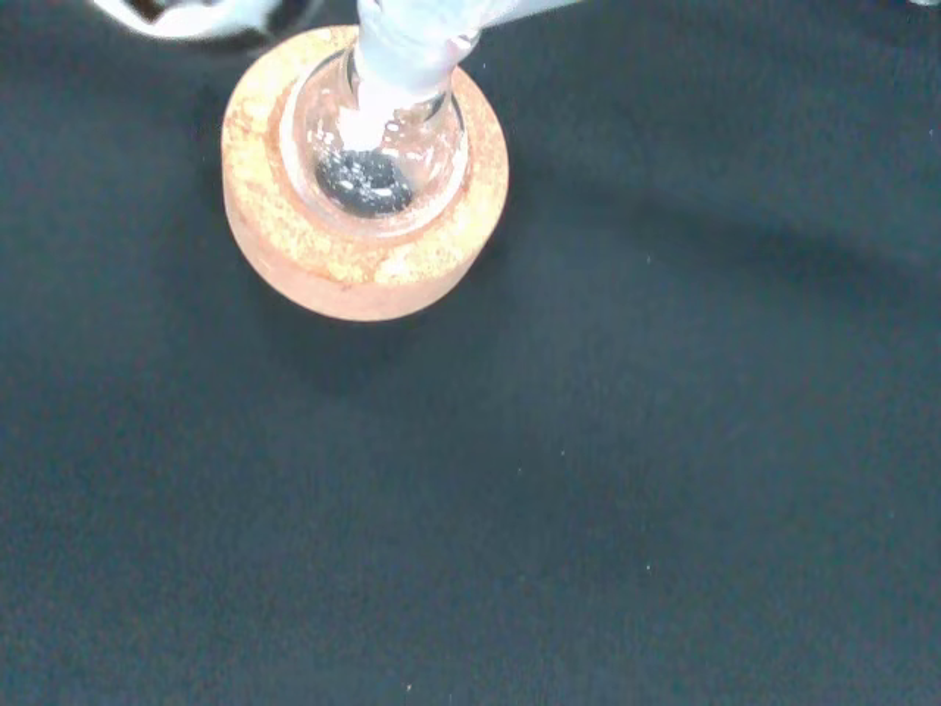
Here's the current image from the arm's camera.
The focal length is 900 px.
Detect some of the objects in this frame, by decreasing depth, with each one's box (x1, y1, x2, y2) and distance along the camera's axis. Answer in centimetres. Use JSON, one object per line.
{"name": "cork ring stand", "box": [222, 26, 509, 321], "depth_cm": 23.6}
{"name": "round-bottom glass flask", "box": [279, 47, 468, 237], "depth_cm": 23.2}

